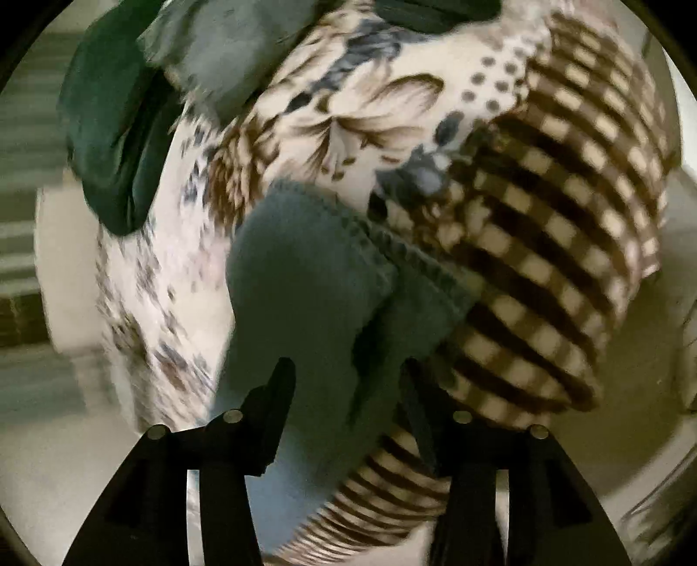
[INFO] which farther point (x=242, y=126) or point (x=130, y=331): point (x=130, y=331)
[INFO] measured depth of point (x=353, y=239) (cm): 16.6
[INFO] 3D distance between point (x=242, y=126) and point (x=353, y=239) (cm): 22.2
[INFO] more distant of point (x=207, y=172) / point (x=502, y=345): point (x=207, y=172)
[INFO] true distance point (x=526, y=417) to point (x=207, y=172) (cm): 41.7
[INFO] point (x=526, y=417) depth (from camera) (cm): 11.4
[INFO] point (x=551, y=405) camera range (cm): 10.5
